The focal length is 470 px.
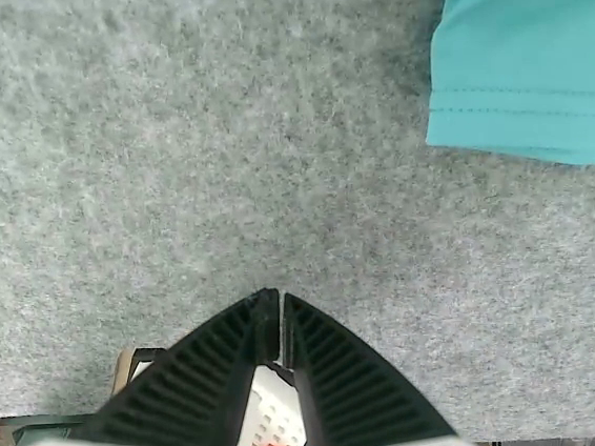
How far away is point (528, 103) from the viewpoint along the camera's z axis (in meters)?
0.14

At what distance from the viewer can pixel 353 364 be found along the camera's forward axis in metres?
0.10

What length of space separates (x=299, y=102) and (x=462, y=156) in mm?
66

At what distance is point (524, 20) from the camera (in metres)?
0.14

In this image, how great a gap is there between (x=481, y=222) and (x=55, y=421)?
0.28 meters

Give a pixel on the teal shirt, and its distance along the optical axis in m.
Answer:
[539, 58], 0.139 m

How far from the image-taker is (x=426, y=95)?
17.2 cm

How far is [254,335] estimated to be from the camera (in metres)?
0.12

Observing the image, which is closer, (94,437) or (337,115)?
(94,437)

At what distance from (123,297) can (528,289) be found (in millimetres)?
193

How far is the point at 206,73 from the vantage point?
17.6 cm

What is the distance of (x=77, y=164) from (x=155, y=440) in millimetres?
152

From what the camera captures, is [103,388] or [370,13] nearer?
[370,13]

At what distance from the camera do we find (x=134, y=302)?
0.785 feet

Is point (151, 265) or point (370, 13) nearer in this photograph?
point (370, 13)

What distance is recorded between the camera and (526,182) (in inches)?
7.32

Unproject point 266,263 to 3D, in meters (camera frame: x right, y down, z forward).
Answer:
(-0.014, 0.019, 0.218)

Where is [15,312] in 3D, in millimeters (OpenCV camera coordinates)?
(-147, 47, 254)
